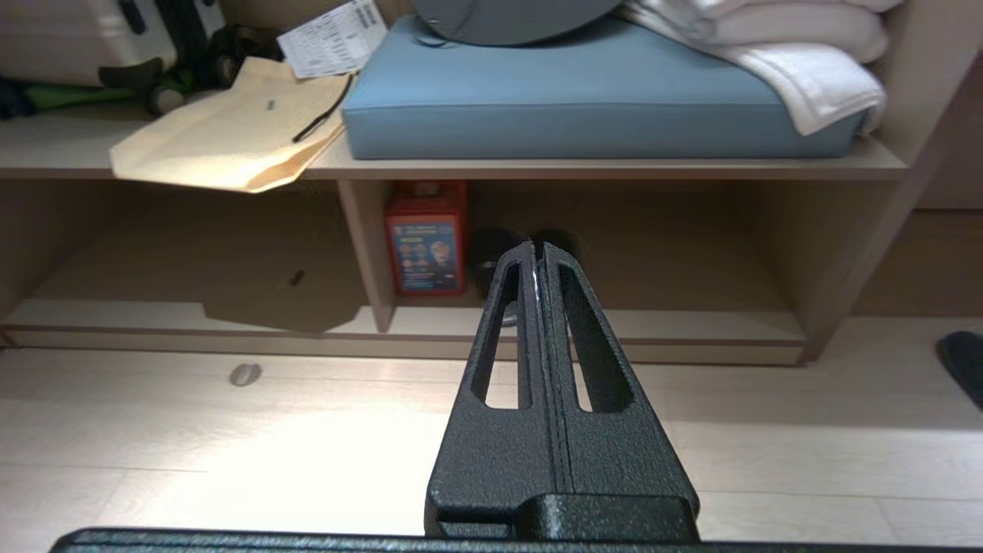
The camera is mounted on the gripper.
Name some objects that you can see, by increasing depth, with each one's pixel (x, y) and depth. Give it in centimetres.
- white towel: [819, 85]; 64.7 cm
- blue cushion: [610, 87]; 68.4 cm
- white towel: [859, 32]; 71.3 cm
- suitcase: [131, 44]; 77.4 cm
- brown paper envelope: [238, 138]; 77.5 cm
- red box: [426, 220]; 91.0 cm
- dark gray round object: [244, 375]; 97.6 cm
- wooden shelf unit: [713, 261]; 106.8 cm
- black slipper: [487, 245]; 108.7 cm

